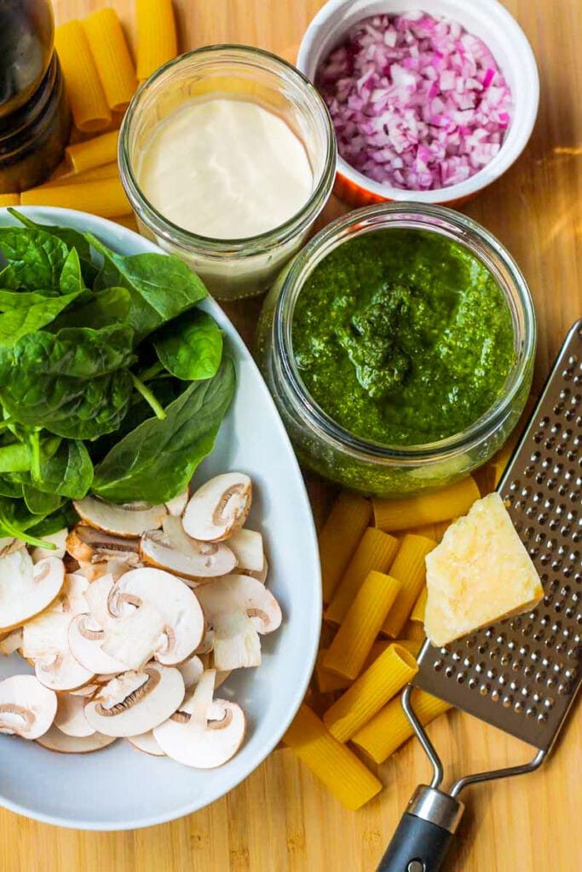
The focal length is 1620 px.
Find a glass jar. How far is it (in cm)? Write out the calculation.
Pixel: (354, 449)
Edges: (362, 491), (433, 206)
Apparent size = √((433 − 362)² + (491 − 206)²) = 294 px
Physical size ≈ 10.1 cm
Depth = focal length × physical size / apparent size = 1620 × 10.1 / 294 = 55.7 cm
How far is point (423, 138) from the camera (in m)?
0.587
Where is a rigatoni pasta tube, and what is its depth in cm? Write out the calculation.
Pixel: (81, 78)
Edges: (66, 23), (95, 131)
Apparent size = √((95 − 66)² + (131 − 23)²) = 112 px
Physical size ≈ 4.1 cm
Depth = focal length × physical size / apparent size = 1620 × 4.1 / 112 = 59.3 cm
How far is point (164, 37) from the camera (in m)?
0.593
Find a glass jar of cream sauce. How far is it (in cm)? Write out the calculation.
Pixel: (227, 164)
Edges: (216, 45), (240, 296)
Apparent size = √((240 − 216)² + (296 − 45)²) = 252 px
Physical size ≈ 8.8 cm
Depth = focal length × physical size / apparent size = 1620 × 8.8 / 252 = 56.6 cm
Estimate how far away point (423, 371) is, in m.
0.554
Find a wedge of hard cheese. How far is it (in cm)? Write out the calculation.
Pixel: (478, 574)
Edges: (441, 645), (506, 511)
Apparent size = √((506 − 441)² + (645 − 511)²) = 149 px
Physical size ≈ 5.2 cm
Depth = focal length × physical size / apparent size = 1620 × 5.2 / 149 = 56.5 cm
